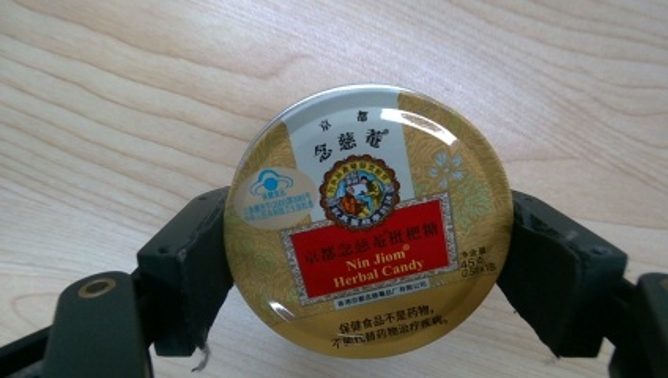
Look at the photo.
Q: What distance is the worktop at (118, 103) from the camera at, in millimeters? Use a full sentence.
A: The camera sees the worktop at (118, 103) at a depth of 122 millimeters.
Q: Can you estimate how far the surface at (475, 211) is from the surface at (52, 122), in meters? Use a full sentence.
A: The distance separating the surface at (52, 122) and the surface at (475, 211) is roughly 0.144 meters.
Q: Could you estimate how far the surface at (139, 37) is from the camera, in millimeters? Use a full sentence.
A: In camera coordinates, the surface at (139, 37) has a depth of 119 millimeters.
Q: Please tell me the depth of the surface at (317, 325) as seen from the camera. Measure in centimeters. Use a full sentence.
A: The distance between the lens and the surface at (317, 325) is 7.5 centimeters.
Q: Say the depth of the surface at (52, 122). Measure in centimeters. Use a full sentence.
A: The range from the camera to the surface at (52, 122) is 12.3 centimeters.
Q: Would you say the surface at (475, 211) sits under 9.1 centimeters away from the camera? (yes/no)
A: yes
